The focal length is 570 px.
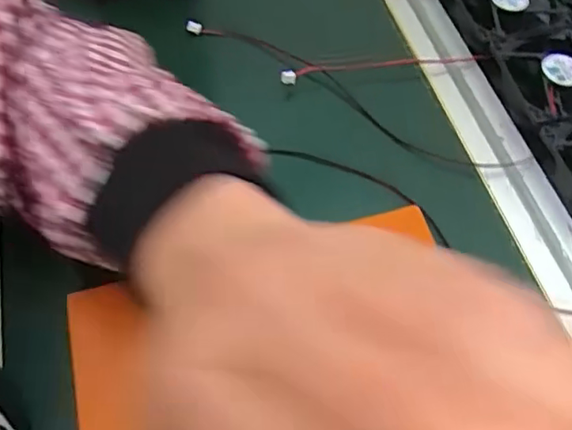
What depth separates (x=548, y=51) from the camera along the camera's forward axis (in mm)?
398

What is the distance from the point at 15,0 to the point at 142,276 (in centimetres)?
17.0

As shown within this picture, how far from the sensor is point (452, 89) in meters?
0.43

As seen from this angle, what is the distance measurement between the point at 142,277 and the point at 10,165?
11.8cm

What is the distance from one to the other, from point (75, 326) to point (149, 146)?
0.13 m

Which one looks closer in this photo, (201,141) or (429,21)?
(201,141)

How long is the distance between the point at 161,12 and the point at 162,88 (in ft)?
0.91

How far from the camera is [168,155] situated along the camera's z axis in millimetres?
229

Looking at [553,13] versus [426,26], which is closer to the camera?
[553,13]

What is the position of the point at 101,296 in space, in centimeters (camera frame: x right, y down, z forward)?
(-9.6, 4.3, 31.0)

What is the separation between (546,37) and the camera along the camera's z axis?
41.1 cm

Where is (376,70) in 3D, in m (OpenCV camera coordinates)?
(0.068, -0.108, 0.426)

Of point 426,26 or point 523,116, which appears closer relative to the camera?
point 523,116

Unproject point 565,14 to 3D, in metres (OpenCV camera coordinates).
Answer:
(0.211, -0.151, 0.416)

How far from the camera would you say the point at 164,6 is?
492 mm

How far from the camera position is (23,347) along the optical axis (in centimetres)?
30.5

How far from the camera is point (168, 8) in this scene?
1.617ft

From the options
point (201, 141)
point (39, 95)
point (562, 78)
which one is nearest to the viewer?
point (201, 141)

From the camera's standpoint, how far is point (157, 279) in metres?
0.20

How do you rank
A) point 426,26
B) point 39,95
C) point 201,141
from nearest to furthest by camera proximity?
point 201,141
point 39,95
point 426,26

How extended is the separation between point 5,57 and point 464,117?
324 mm

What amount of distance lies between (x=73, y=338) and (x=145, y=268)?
0.428 feet

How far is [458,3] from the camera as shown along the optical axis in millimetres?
441
